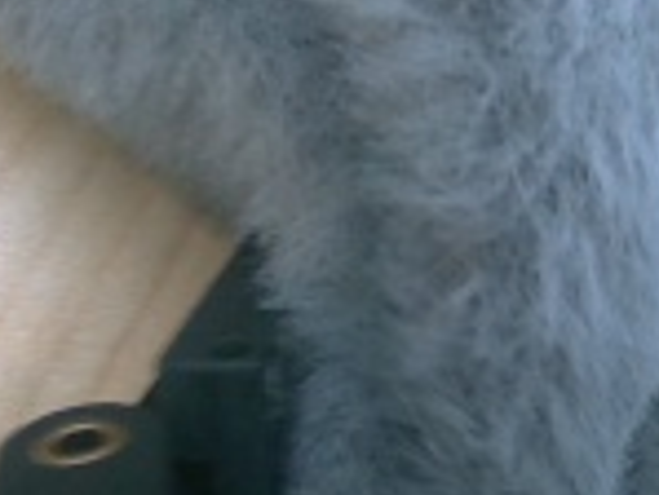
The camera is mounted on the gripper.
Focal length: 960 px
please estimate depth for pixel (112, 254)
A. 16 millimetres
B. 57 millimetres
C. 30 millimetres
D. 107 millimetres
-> D.
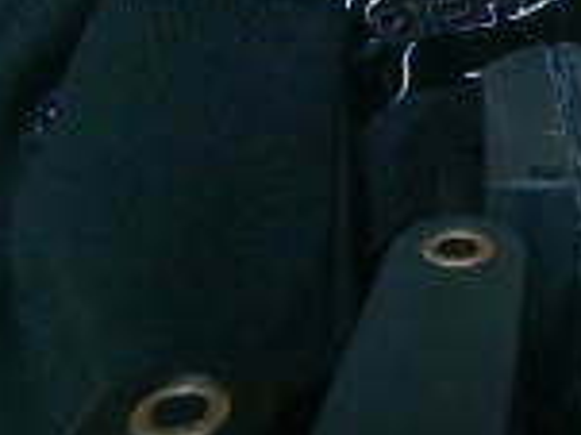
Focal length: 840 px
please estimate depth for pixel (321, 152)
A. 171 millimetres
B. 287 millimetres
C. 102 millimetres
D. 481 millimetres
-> C.
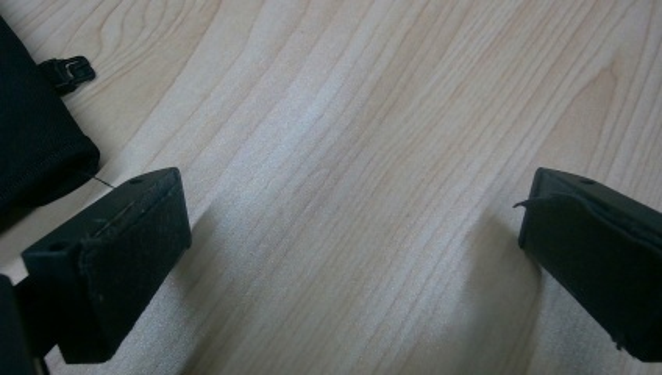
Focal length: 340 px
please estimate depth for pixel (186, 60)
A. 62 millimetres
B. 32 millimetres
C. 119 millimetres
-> C.
